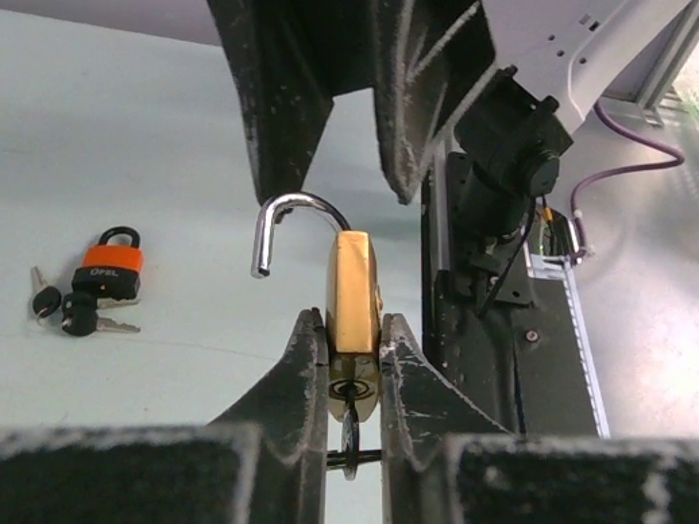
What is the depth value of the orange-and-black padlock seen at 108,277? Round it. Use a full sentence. The distance from the camera to the orange-and-black padlock seen at 108,277 is 43 centimetres.
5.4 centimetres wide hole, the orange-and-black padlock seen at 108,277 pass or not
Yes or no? Yes.
